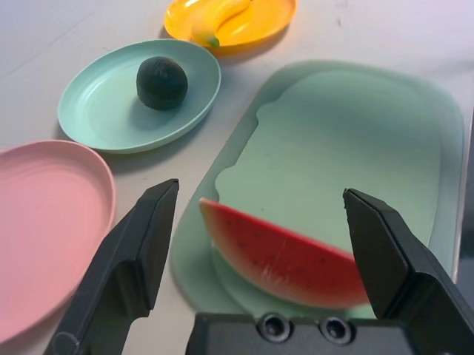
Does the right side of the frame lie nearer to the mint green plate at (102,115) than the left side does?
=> no
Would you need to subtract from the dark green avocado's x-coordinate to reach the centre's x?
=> no
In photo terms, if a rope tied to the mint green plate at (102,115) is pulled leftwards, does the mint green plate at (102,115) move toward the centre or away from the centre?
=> away from the centre
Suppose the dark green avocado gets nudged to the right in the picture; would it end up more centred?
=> yes
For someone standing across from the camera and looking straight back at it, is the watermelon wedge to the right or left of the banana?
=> left
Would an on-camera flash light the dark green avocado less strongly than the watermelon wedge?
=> yes
